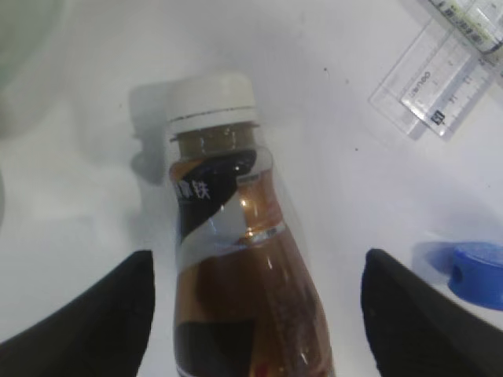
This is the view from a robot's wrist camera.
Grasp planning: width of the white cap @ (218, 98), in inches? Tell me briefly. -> In reality, the white cap @ (218, 98) is 0.7 in wide.
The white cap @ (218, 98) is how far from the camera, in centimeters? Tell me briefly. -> Along the camera's viewing axis, the white cap @ (218, 98) is 12.7 cm out.
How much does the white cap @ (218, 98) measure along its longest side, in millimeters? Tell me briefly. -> The longest visible dimension of the white cap @ (218, 98) is 30 mm.
